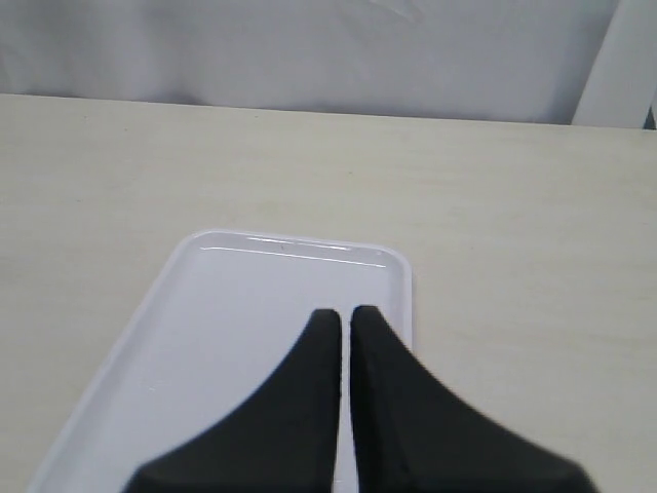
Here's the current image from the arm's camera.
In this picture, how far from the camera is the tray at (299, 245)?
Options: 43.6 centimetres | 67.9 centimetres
43.6 centimetres
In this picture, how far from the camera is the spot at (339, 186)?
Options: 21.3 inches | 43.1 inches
21.3 inches
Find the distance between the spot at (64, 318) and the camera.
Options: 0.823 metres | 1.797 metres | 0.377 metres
0.377 metres
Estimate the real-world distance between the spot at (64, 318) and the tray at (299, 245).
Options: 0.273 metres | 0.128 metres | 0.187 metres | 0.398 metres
0.187 metres
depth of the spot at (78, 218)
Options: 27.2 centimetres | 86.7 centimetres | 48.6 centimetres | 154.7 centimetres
48.6 centimetres
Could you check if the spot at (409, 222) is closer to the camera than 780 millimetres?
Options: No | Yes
Yes
